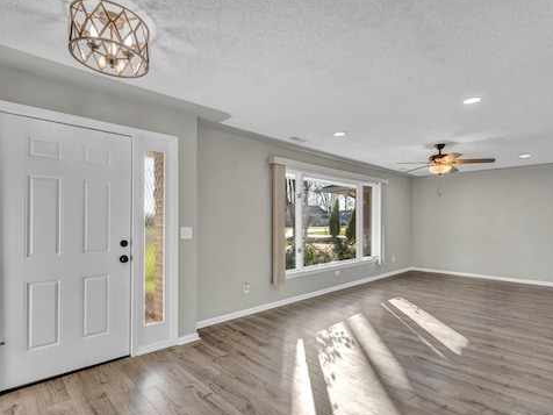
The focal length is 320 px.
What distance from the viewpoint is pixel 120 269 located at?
301cm

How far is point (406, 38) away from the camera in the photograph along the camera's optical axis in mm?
2068

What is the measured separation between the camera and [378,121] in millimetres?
3751

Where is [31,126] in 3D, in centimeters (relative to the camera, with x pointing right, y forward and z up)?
(-195, 260, 64)

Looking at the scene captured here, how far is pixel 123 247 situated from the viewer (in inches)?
119

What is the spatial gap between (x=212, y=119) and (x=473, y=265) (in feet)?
21.9

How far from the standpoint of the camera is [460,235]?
7.40 meters

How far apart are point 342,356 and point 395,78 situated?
2.54 metres

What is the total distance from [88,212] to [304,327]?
268 cm

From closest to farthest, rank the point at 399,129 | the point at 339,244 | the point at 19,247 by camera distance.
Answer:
the point at 19,247, the point at 399,129, the point at 339,244

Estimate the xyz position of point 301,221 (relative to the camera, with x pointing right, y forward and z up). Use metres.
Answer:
(0.42, 5.30, -0.24)

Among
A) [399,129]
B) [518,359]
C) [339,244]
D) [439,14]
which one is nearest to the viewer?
[439,14]

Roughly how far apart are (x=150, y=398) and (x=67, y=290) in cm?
116

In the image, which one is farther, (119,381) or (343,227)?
(343,227)

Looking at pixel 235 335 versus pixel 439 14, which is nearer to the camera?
pixel 439 14

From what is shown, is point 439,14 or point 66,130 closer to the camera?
point 439,14

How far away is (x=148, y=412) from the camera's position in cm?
216

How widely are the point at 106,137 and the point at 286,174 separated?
2730mm

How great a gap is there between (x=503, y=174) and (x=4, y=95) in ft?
26.9

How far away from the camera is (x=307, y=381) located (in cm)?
256

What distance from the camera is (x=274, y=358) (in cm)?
300

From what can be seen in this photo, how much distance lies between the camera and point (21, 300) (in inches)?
97.9

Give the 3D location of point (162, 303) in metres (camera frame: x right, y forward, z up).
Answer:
(-1.19, 3.29, -1.01)
